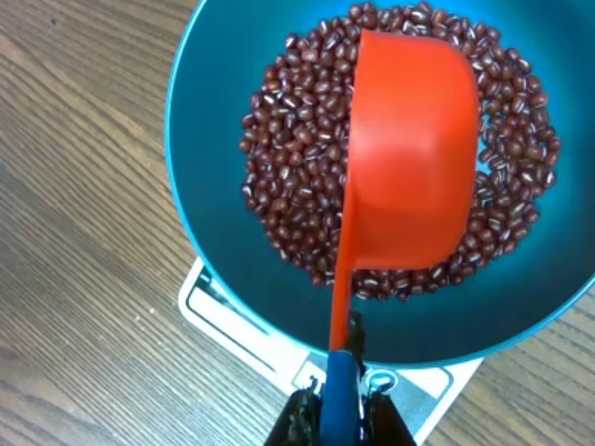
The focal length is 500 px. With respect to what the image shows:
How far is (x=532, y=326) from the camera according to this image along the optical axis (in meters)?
0.150

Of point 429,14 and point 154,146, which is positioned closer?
point 429,14

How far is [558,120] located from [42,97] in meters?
0.302

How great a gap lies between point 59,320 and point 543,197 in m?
0.290

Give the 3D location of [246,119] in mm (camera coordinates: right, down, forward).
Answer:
(-21, -45, 222)

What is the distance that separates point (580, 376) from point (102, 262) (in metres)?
0.279

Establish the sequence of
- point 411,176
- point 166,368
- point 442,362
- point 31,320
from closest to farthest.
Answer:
point 411,176, point 442,362, point 166,368, point 31,320

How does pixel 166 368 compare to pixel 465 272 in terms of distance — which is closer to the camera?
pixel 465 272

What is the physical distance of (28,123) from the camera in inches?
13.24

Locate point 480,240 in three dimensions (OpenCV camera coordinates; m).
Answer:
(0.078, 0.007, 0.204)

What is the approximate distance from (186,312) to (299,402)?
20.9 centimetres

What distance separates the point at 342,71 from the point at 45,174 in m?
0.212

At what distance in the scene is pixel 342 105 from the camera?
0.714 ft

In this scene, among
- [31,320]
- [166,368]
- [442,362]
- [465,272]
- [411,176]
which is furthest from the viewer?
[31,320]

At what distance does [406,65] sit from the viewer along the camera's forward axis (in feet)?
0.391

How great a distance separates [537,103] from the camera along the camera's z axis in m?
0.201

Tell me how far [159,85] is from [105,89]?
0.118 feet

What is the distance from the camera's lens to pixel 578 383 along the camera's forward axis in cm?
23.6

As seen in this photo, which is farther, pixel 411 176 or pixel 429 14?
pixel 429 14

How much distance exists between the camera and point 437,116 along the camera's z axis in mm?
114

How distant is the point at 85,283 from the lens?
1.056 ft

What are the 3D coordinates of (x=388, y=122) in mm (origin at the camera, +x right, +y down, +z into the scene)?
(21, -23, 114)

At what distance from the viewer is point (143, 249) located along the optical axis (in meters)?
0.310
